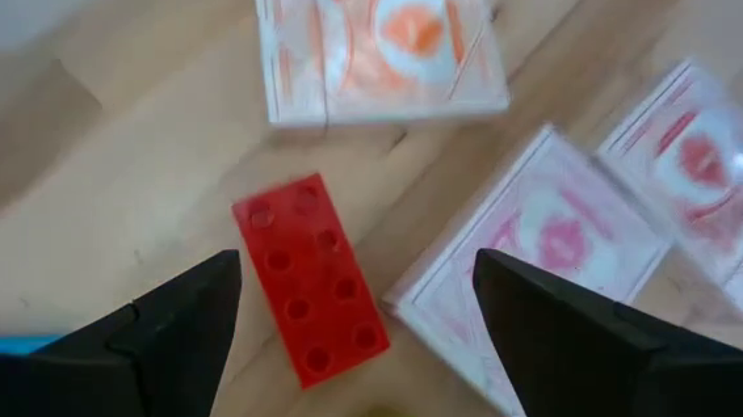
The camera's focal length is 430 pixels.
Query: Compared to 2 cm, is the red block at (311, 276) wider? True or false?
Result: True
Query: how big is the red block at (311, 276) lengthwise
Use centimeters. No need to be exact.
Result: About 6 cm, I think.
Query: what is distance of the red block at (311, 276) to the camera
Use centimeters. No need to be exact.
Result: It's 14 cm away.
